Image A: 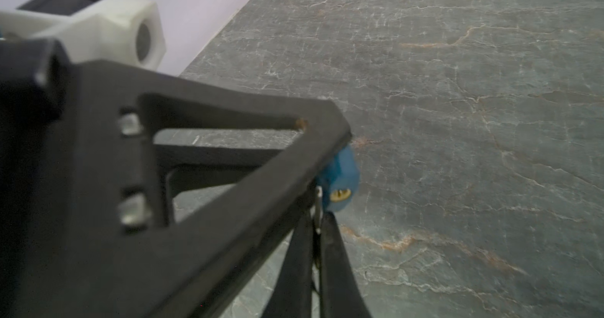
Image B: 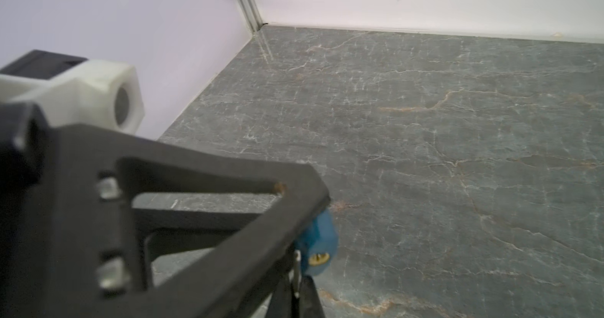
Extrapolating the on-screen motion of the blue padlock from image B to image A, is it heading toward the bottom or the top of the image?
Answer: the top
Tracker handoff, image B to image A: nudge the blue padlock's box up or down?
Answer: up
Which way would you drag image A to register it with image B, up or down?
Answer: down
